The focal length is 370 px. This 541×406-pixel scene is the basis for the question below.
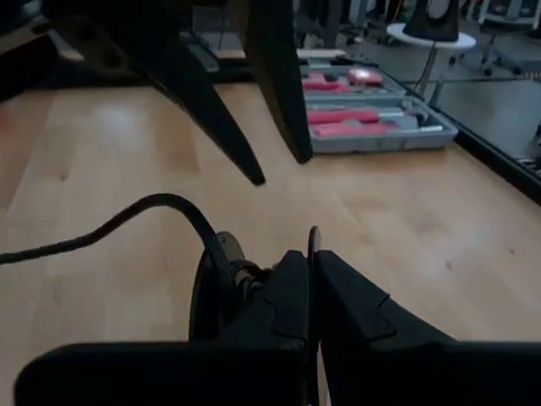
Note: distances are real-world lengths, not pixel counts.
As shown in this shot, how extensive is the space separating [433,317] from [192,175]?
258 mm

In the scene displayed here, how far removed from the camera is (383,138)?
440 mm

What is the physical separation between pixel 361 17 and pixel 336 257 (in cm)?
426.1

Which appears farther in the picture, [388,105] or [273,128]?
[388,105]

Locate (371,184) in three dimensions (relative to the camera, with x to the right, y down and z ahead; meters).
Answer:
(0.109, -0.020, 0.394)

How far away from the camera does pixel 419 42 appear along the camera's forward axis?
1.585 m

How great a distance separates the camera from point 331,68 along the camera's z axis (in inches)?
24.87

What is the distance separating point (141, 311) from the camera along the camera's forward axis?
0.814 ft

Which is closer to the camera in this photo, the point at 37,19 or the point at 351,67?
the point at 37,19

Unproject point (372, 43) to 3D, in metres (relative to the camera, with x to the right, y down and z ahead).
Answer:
(1.069, -1.670, 3.826)

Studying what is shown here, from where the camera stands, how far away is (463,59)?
364.0 cm

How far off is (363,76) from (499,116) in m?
2.479

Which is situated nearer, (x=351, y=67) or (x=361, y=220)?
(x=361, y=220)

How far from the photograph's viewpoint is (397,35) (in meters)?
1.651

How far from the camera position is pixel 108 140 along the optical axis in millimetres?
426

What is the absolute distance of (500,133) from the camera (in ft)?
7.653

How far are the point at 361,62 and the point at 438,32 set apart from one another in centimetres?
117.7

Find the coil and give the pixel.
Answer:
(234,271)
